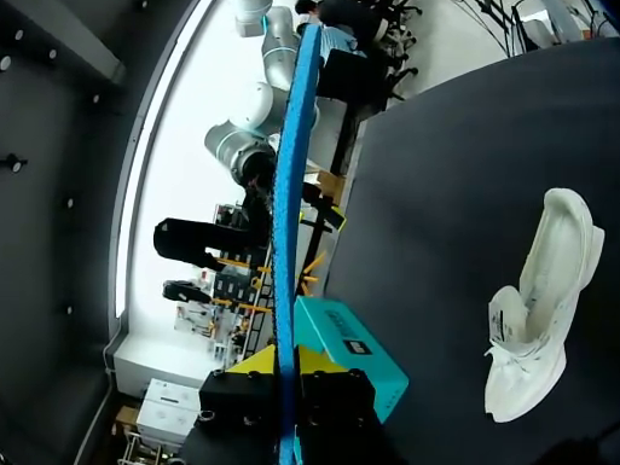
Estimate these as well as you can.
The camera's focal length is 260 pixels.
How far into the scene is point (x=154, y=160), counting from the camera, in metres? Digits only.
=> 2.75
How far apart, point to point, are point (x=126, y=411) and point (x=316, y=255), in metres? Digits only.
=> 3.35
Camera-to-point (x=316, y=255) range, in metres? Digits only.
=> 3.48
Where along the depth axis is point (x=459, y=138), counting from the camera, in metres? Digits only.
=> 0.46
